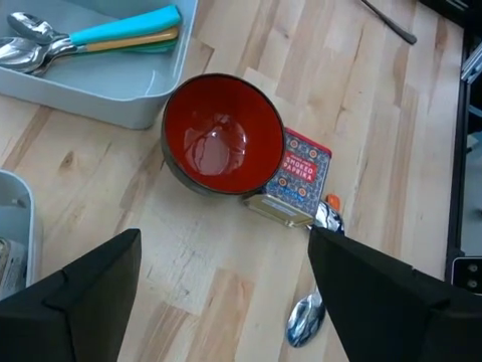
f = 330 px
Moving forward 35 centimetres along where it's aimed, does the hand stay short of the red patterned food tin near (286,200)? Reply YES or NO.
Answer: NO
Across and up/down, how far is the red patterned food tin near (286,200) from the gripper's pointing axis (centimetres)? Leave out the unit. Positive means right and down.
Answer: [7.4, 6.3]
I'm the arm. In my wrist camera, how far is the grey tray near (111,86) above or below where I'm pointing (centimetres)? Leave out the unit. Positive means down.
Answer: -3.5
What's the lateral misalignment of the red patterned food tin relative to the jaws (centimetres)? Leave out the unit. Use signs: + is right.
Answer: 7.4
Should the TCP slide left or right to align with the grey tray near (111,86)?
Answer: left
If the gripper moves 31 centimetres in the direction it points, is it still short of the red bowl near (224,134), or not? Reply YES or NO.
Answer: NO
